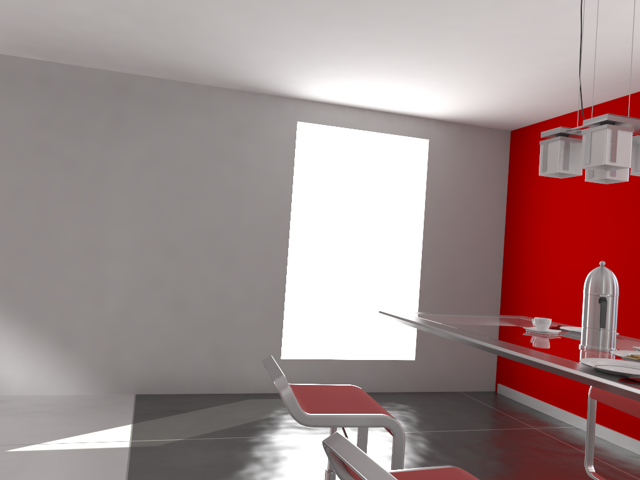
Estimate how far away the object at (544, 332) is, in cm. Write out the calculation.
Opposite edges: (522, 327), (561, 331)
Physical span ≈ 15.3 cm
Span in pixels = √((561 − 522)² + (331 − 327)²) = 39 px
Focal length ≈ 550 px
Distance from the camera = focal length × physical span ÷ span in pixels = 550 × 15.3 ÷ 39 = 215.8 cm
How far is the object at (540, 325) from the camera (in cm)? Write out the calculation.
Opposite edges: (531, 321), (551, 321)
Physical span ≈ 7.7 cm
Span in pixels = 551 − 531 = 20 px
Distance from the camera = focal length × physical span ÷ span in pixels = 550 × 7.7 ÷ 20 = 211.8 cm
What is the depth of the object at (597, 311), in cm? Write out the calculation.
Opposite edges: (602, 261), (598, 350)
Physical span ≈ 29.1 cm
Span in pixels = √((602 − 598)² + (350 − 261)²) = 89 px
Distance from the camera = focal length × physical span ÷ span in pixels = 550 × 29.1 ÷ 89 = 179.8 cm
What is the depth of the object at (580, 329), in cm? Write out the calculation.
Opposite edges: (559, 327), (618, 334)
Physical span ≈ 23.7 cm
Span in pixels = √((618 − 559)² + (334 − 327)²) = 59 px
Distance from the camera = focal length × physical span ÷ span in pixels = 550 × 23.7 ÷ 59 = 220.9 cm
